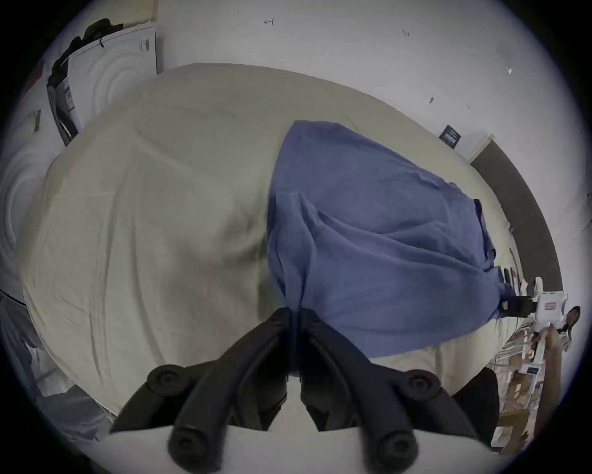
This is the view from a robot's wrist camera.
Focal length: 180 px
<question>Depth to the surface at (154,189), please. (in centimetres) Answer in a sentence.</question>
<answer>The surface at (154,189) lies at roughly 15.4 cm from the camera.</answer>
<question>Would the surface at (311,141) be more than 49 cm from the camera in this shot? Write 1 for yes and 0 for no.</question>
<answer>0</answer>
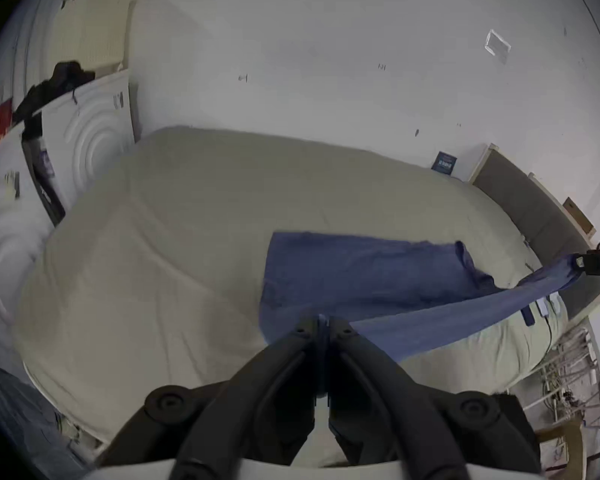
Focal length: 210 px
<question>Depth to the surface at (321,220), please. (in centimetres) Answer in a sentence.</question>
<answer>The surface at (321,220) lies at roughly 55.8 cm from the camera.</answer>
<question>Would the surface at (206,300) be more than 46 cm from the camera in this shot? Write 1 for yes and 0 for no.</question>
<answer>0</answer>
